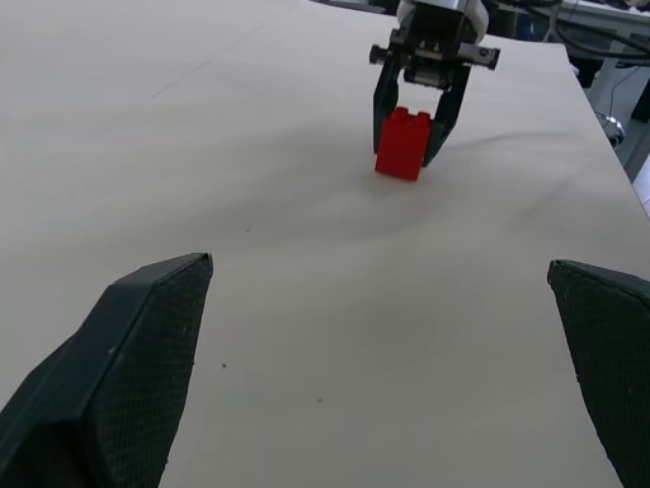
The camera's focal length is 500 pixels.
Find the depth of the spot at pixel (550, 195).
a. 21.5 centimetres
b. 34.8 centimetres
b
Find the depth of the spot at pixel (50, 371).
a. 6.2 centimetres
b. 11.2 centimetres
a
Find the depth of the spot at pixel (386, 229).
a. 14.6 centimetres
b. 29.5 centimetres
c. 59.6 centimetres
b
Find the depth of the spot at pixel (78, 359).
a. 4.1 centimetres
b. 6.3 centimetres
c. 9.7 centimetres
b
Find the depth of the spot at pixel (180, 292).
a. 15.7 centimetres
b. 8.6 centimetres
b
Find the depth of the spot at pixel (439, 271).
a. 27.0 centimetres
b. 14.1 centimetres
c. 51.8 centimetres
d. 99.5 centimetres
a
